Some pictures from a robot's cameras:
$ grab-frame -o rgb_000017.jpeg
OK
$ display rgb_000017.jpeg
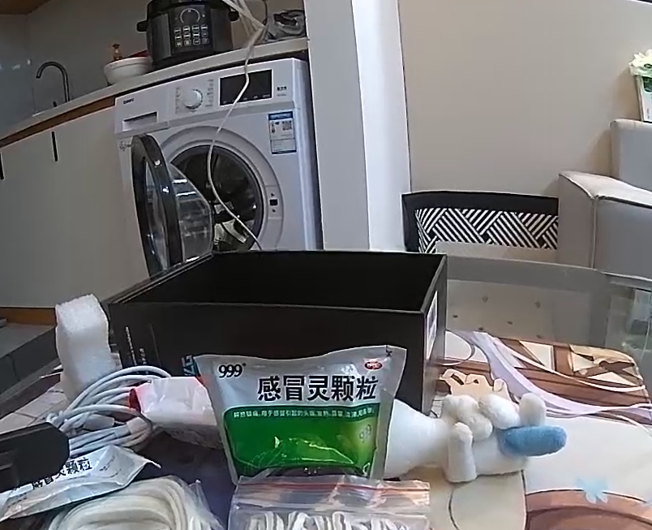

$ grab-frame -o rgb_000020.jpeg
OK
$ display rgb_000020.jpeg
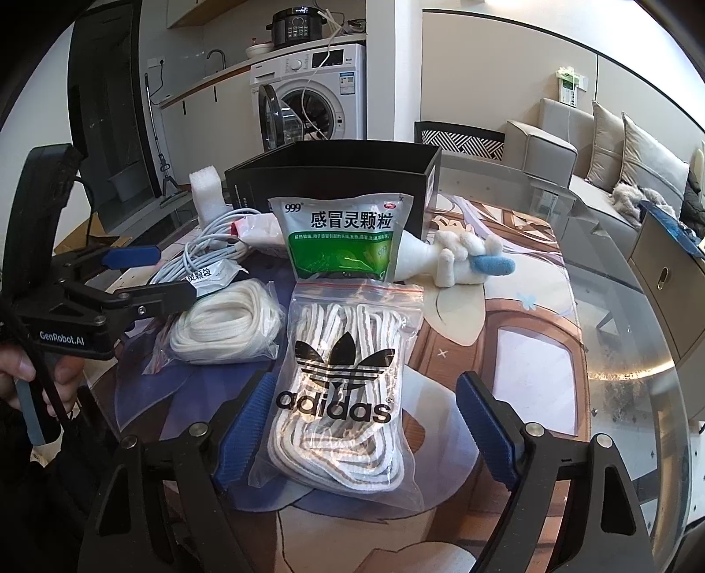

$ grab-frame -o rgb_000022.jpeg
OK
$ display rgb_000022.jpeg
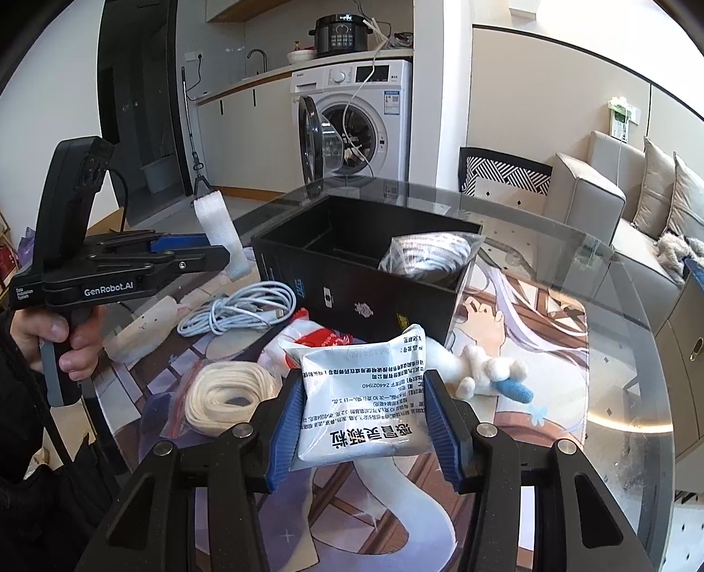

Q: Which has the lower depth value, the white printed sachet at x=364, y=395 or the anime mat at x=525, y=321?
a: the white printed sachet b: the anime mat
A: a
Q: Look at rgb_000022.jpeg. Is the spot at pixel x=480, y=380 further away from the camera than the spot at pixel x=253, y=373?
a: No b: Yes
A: a
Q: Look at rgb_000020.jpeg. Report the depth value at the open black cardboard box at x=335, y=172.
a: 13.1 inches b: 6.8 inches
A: b
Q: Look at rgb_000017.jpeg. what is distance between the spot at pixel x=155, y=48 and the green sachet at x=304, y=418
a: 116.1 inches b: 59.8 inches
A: b
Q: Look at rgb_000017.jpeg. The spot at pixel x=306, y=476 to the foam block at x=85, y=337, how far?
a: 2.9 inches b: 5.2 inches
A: b
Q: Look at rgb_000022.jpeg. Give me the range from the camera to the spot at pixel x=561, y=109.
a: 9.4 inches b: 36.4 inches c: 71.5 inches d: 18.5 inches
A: b
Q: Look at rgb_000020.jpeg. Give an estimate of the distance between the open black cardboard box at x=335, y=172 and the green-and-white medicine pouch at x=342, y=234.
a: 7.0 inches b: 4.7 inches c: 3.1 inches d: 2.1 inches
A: d
